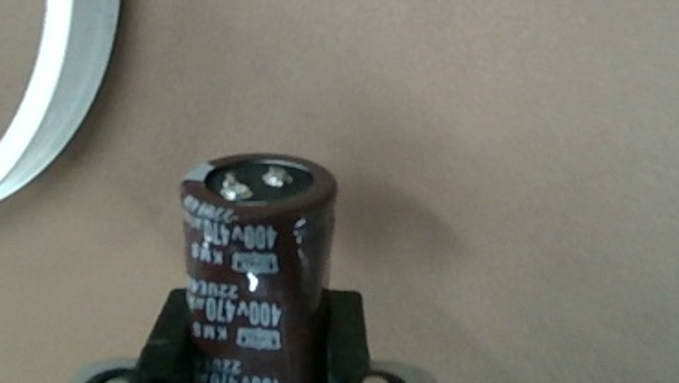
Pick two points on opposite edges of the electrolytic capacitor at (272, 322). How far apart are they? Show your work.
Actual size: about 2.5 cm
Edges: (190, 322), (322, 322)
Apparent size = 322 - 190 = 132 px
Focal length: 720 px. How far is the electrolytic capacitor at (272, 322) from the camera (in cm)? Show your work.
Distance = focal length * actual size / apparent size = 720 * 2.5 / 132 = 13.6 cm
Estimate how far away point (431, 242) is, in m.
0.185
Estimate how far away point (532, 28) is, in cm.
17.2
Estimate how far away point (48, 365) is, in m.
0.225
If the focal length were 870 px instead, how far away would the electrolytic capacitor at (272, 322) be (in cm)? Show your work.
Distance = focal length * actual size / apparent size = 870 * 2.5 / 132 = 16.5 cm
